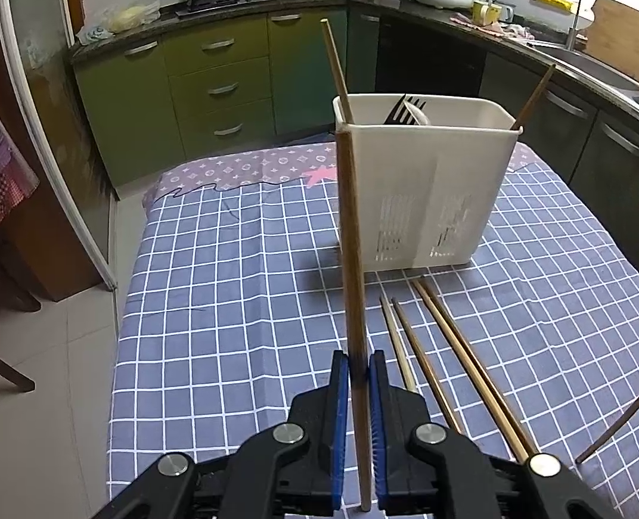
Operator: Locate the white plastic caddy and estimate the distance from the camera (cm).
Robot: (419, 181), 27 cm
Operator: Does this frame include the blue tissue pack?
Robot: no
